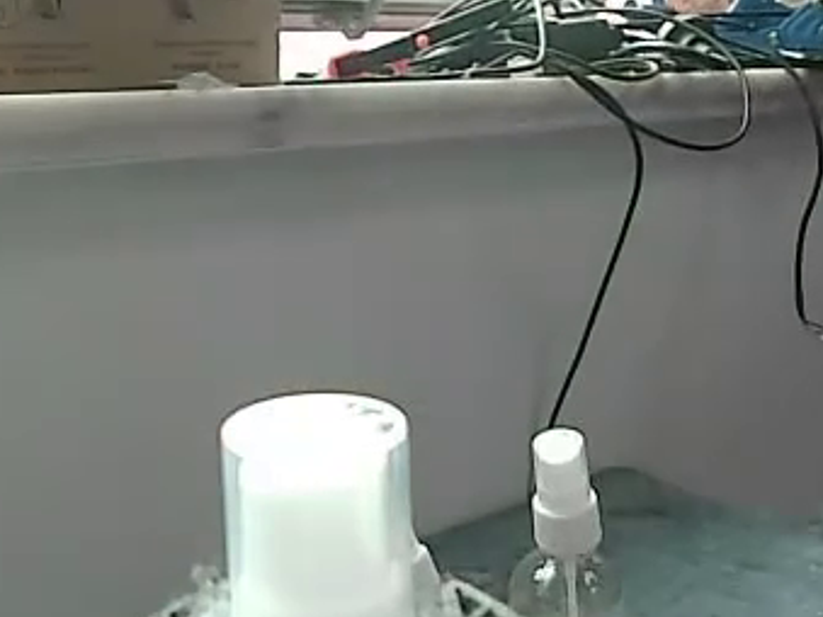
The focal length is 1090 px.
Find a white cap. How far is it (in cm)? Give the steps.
Position in the image: (569, 530)
Edge pixels: (558, 428), (570, 556)
Size in the image = √((570 − 558)² + (556 − 428)²) = 129 px
Real size ≈ 4.7 cm
Depth = focal length × real size / size in the image = 1090 × 4.7 / 129 = 39.7 cm
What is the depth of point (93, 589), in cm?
55.2
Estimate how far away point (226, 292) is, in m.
0.56
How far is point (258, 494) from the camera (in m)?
0.11
